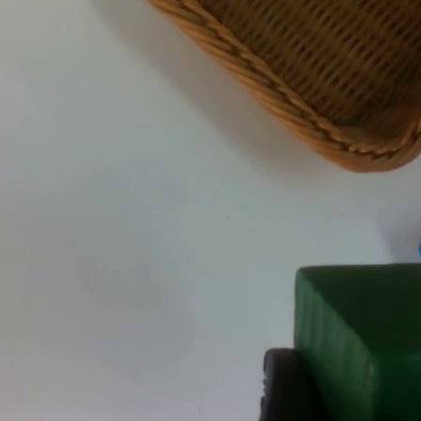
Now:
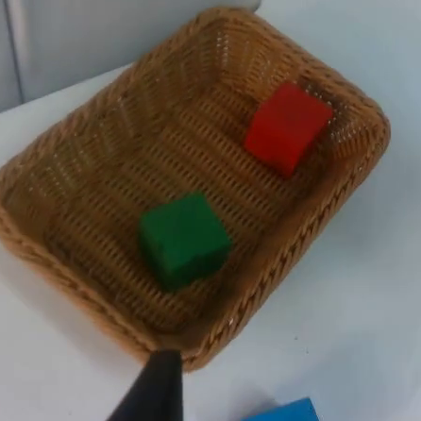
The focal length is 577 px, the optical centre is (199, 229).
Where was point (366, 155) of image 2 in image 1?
out of view
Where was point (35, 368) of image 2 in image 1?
[181, 162]
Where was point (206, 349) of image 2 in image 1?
[411, 141]
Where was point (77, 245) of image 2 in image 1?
[229, 10]
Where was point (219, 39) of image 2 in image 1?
out of view
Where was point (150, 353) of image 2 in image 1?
[337, 143]
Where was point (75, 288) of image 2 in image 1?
[237, 55]
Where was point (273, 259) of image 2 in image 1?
out of view
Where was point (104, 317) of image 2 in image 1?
[274, 94]
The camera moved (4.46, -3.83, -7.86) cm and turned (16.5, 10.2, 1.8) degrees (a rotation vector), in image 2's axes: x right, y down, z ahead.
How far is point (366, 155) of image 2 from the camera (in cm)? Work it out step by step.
Same point in image 1: out of view, so can't triangulate
Estimated depth ≈ 46.1 cm
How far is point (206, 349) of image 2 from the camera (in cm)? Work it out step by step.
Same point in image 1: (411, 141)
Lens distortion: small
Without the rotation = (411, 141) rotated by (-16.5, -10.2, -1.8) degrees = (299, 304)
Disparity in x = 299 − 206 = 93 px
Pixels from centre = 299 − 199 = 100 px
Depth = (focal length × move right − pixels from centre × move ahead) ÷ disparity = (577 × 4.46 − 100 × (-7.86)) ÷ 93 = (2573.42 − (-786)) ÷ 93 = 3359.42 ÷ 93 = 36.1 cm
